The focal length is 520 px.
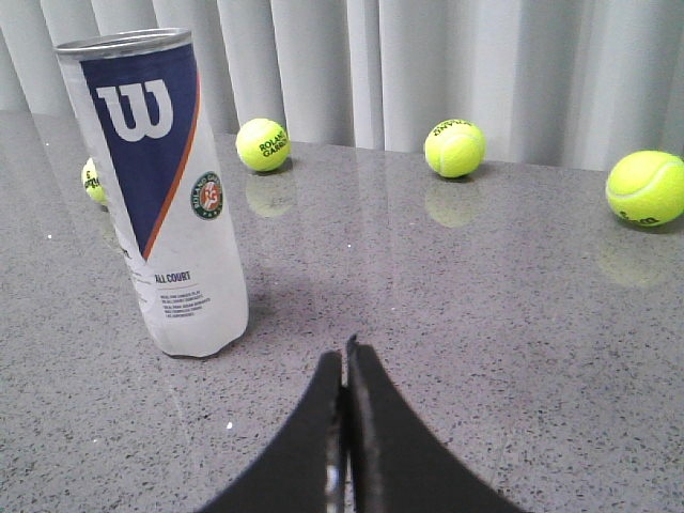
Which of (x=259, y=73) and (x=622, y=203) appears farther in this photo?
(x=259, y=73)

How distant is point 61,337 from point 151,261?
0.144 metres

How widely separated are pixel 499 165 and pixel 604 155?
0.114 meters

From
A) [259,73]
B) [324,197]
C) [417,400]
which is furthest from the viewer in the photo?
[259,73]

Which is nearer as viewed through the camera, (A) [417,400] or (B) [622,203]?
(A) [417,400]

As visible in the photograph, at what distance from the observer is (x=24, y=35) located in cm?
96.8

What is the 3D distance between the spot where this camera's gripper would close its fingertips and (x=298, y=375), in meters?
0.238

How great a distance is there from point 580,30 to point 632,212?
0.772ft

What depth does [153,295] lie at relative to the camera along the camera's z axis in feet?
1.099

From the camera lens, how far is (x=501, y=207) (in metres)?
0.542

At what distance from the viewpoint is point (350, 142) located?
30.44 inches

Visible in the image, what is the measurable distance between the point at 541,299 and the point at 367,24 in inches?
16.73

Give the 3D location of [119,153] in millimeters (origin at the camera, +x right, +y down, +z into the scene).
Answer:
(-116, -48, 280)

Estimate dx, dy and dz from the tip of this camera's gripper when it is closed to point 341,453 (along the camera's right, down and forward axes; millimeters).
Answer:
(-3, 1, -34)

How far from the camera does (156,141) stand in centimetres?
28.0

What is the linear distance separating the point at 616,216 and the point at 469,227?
13.9 centimetres

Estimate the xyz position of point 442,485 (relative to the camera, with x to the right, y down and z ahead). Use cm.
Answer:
(1.3, 3.0, 6.5)

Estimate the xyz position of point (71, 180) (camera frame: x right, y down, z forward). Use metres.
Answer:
(-0.363, -0.087, 0.720)

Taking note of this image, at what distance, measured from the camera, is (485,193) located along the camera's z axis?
1.894 ft

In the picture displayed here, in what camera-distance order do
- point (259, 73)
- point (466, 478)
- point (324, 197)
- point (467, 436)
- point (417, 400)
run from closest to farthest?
point (466, 478) < point (467, 436) < point (417, 400) < point (324, 197) < point (259, 73)

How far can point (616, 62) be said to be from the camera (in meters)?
0.564

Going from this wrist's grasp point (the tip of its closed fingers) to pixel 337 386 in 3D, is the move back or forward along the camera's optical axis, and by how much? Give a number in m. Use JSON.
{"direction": "back", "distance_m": 0.022}

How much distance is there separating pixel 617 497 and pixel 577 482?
0.018 meters

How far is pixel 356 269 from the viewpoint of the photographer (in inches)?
17.99

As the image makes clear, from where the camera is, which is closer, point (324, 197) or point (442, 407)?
point (442, 407)

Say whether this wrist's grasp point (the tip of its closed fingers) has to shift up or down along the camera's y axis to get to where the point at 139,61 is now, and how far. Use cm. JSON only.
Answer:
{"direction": "up", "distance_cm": 12.0}

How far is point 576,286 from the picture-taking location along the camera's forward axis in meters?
0.410
